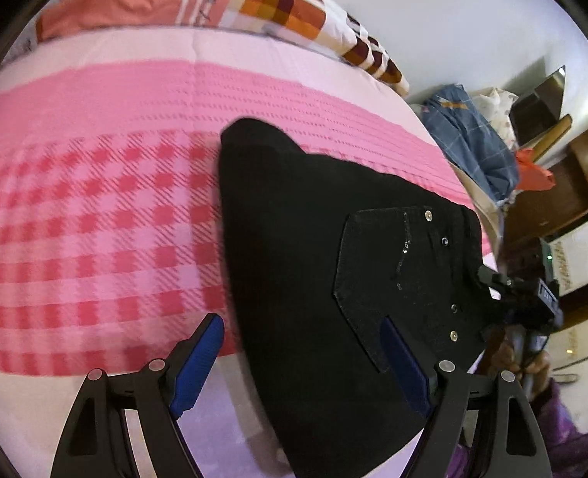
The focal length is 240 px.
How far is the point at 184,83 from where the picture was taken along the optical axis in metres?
0.188

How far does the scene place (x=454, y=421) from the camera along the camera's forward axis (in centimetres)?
3.6

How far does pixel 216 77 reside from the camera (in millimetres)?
214

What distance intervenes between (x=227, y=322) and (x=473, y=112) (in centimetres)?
104.2

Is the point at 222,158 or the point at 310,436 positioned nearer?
the point at 310,436

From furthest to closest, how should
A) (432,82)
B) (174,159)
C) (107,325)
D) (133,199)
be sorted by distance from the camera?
(432,82) > (174,159) > (133,199) > (107,325)

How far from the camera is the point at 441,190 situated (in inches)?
15.64

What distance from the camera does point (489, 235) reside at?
0.640 meters

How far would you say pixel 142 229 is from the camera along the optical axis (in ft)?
0.405

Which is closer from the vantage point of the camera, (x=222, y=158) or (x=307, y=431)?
(x=307, y=431)

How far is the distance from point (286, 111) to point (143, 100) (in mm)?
155

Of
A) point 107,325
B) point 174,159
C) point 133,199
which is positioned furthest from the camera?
point 174,159

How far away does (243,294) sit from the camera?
0.443 feet

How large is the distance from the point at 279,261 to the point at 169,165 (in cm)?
10.5

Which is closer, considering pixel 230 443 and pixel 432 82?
pixel 230 443

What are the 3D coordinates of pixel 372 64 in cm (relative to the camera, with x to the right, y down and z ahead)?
(18.8, -43.8, 45.2)

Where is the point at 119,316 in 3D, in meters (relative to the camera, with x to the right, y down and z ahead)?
(-0.094, 0.040, 0.098)

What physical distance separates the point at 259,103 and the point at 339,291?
207 millimetres

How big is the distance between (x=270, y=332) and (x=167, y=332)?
2.31 inches

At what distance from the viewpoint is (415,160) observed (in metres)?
0.381

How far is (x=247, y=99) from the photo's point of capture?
0.220 m

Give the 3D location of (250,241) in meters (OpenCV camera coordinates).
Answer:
(-0.026, 0.002, 0.143)

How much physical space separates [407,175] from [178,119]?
316 mm
